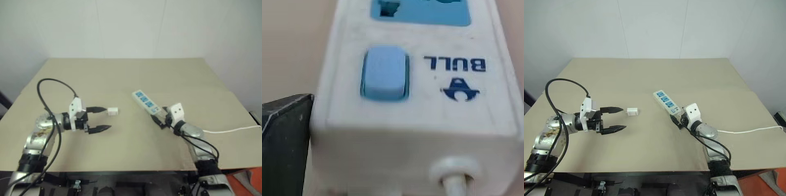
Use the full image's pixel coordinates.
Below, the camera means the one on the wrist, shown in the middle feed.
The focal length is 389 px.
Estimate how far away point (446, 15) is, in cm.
12.8
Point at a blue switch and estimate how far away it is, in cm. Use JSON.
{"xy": [385, 75], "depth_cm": 10.1}
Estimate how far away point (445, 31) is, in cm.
12.1
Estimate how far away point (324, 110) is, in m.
0.096
